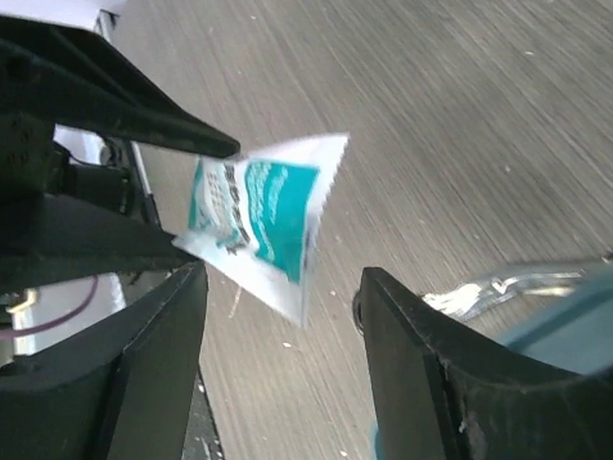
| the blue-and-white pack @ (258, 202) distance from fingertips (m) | 0.03 |
